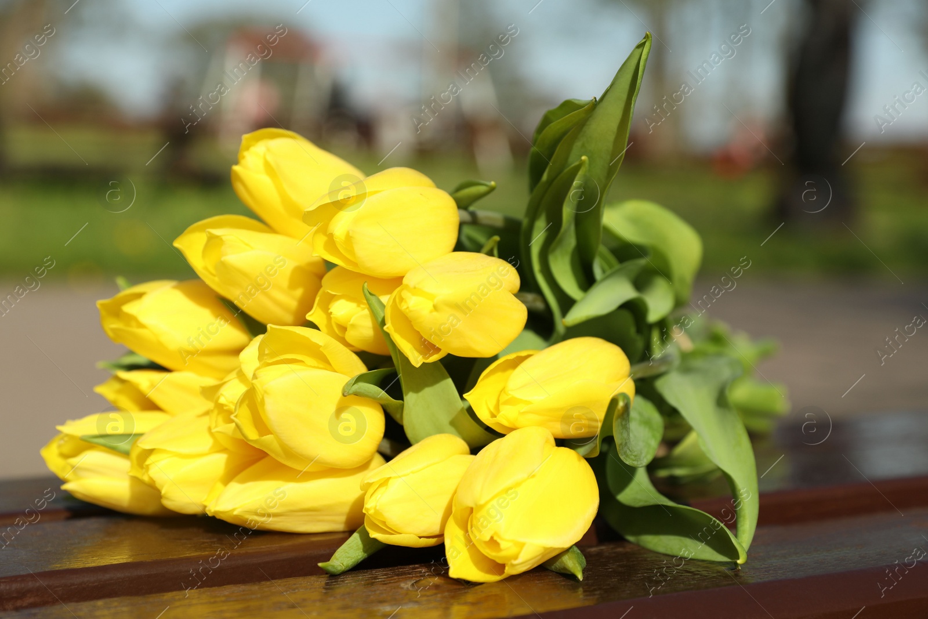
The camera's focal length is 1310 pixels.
- camera depth of point column 627, row 306: 21.8 inches
- the green tulip leaf located at column 607, row 145 / the closed tulip bud located at column 293, row 498 distance: 7.2 inches
- the closed tulip bud located at column 293, row 498 distance to camera: 19.9 inches
- estimated depth of the green tulip leaf located at column 607, row 145: 20.4 inches
- camera depth of point column 536, row 382: 19.2 inches
- the bouquet of yellow tulips located at column 431, row 363 z distance from camera: 19.6 inches
- depth to point column 159, row 447: 20.4 inches
- point column 392, row 208 ↔ the bouquet of yellow tulips located at column 431, row 363 distance: 2.4 inches
